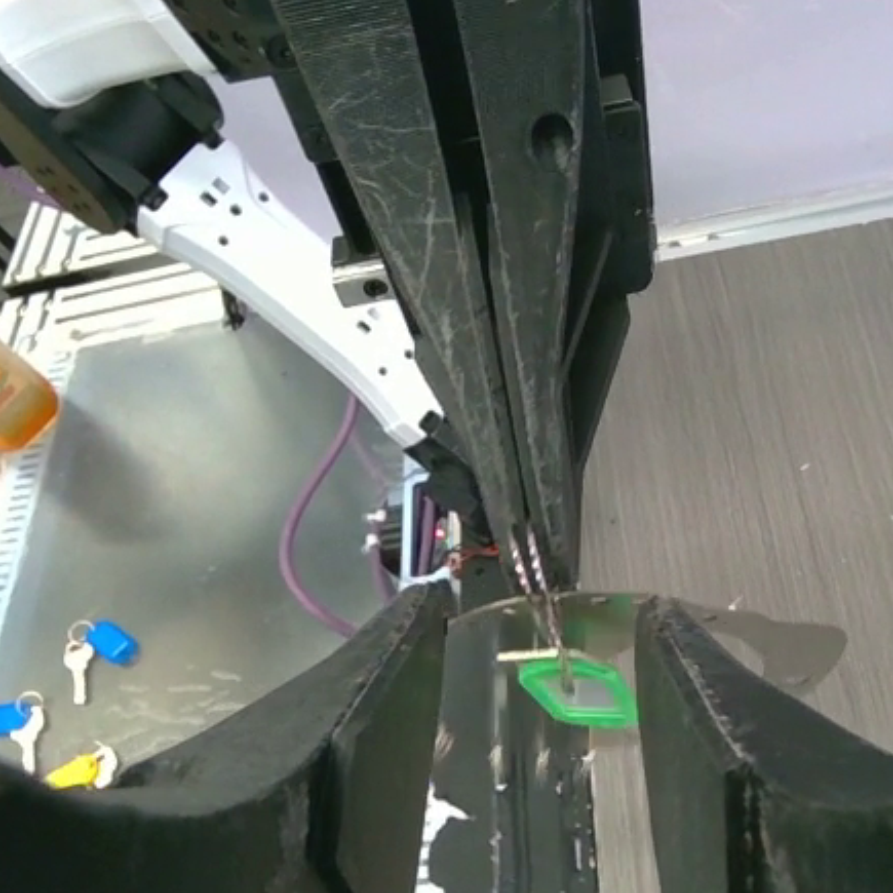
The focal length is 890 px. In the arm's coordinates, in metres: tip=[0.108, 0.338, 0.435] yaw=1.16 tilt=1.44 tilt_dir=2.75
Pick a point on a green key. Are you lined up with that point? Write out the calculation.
Green key: pixel (598, 705)
Where the gripper would land if it went straight down: (570, 682)
Error right in the image ≈ 0.005 m
Error up in the image ≈ -0.004 m
Image right, in the arm's axes = (cos(yaw), sin(yaw)) = (cos(1.16), sin(1.16)) = (0.399, 0.917)
Image up, in the arm's axes = (-sin(yaw), cos(yaw)) = (-0.917, 0.399)
Move = error right × image right + error up × image up = 0.005 × (0.399, 0.917) + (-0.004) × (-0.917, 0.399) = (0.006, 0.003) m
New position = tip + move = (0.108, 0.338) + (0.006, 0.003) = (0.114, 0.341) m
Distance to move = √(0.006² + 0.003²) = 0.007 m
Lined up (within 0.02 m)? 0.007 < 0.02, so yes
